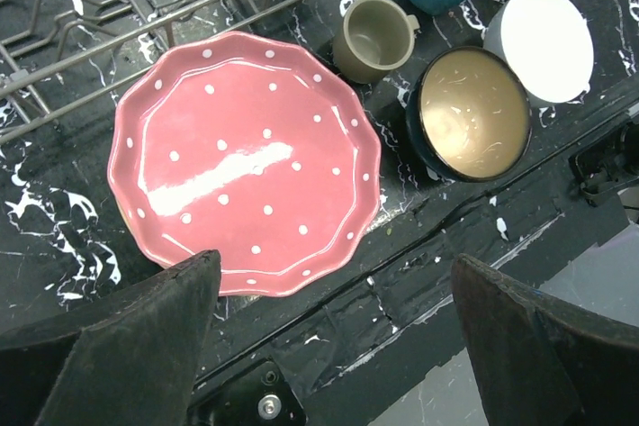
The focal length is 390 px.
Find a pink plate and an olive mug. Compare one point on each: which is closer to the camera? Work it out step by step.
Pink plate: at (244, 159), depth ~ 29.3 cm
Olive mug: at (377, 34), depth ~ 37.1 cm
Compare the depths: 29.3 < 37.1
Answer: pink plate
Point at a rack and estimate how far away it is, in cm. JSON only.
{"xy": [54, 68], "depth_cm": 26.1}
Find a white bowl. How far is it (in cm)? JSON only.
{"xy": [546, 43], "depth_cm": 38.3}
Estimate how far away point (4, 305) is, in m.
0.28
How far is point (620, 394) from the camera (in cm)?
6.1
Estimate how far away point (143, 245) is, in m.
0.25
